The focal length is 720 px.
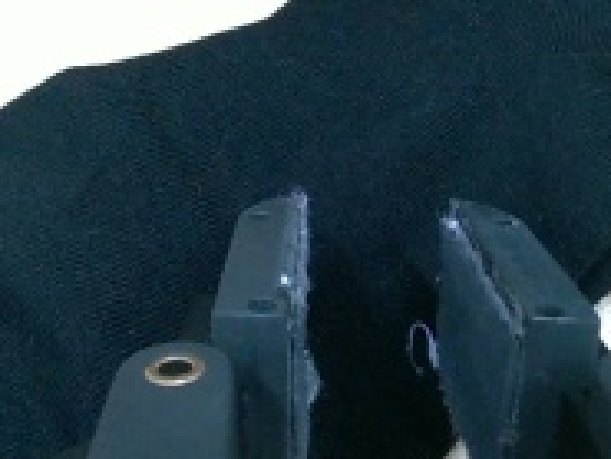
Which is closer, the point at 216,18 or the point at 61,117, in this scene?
the point at 61,117

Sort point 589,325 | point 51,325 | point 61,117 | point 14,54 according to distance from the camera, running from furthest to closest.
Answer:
1. point 14,54
2. point 61,117
3. point 51,325
4. point 589,325

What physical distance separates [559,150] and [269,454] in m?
0.075

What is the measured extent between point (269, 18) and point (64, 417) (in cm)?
8.7

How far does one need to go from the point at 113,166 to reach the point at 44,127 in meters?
0.016

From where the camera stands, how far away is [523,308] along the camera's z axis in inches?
2.74

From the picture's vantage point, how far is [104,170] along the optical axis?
0.117 m

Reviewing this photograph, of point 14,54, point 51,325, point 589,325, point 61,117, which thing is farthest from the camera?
point 14,54

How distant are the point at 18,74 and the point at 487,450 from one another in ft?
0.375

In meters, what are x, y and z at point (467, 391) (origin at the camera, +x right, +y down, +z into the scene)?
(0.019, 0.019, 0.084)

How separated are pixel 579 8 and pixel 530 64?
0.022m

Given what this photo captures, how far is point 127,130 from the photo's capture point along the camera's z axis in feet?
0.403

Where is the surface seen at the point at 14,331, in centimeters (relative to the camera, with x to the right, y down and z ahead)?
(-4.1, 1.5, 10.2)

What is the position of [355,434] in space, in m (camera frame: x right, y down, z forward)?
(0.007, 0.027, 0.093)

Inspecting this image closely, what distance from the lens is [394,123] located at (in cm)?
12.8

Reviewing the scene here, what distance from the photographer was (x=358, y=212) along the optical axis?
0.113 meters

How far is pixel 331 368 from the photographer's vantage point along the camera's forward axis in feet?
0.319

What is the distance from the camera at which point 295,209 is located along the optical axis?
9.4 centimetres

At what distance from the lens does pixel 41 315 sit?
0.103 metres

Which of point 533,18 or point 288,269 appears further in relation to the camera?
point 533,18

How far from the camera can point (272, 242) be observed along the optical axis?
0.085 meters

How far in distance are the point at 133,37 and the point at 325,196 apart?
0.194 ft

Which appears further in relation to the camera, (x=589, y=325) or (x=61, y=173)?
(x=61, y=173)
